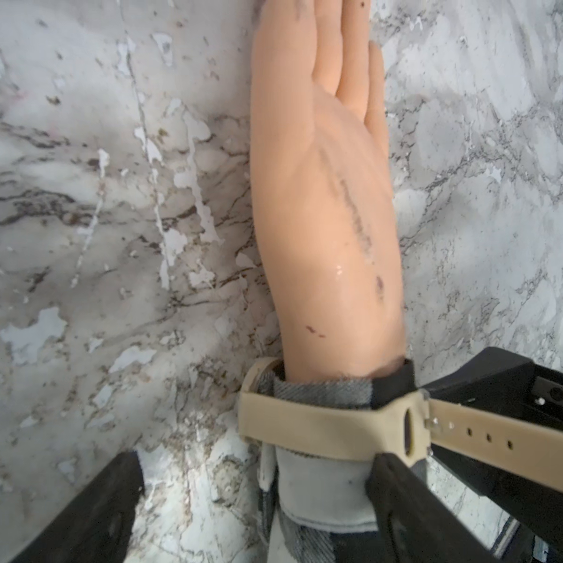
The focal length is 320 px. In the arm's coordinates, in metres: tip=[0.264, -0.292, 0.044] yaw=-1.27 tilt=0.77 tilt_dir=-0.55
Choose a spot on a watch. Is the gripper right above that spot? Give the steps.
Watch: pixel (325, 429)
Going straight down, the gripper lands at: (203, 427)
Offset right in the picture ≈ 0.018 m
Offset up in the picture ≈ 0.010 m
Picture right, in the arm's axes = (cos(yaw), sin(yaw)) = (cos(-1.27), sin(-1.27)) = (0.296, -0.955)
Picture up, in the arm's axes = (-sin(yaw), cos(yaw)) = (0.955, 0.296)
Move = offset right * picture right + offset up * picture up = 0.018 * (0.296, -0.955) + 0.010 * (0.955, 0.296) = (0.015, -0.014) m
Target = tip + move = (0.264, -0.292) + (0.015, -0.014) = (0.279, -0.306) m
Length of the move = sqrt(0.015^2 + (-0.014)^2) = 0.021 m
Lined up (within 0.02 m)? 0.021 >= 0.02, so no
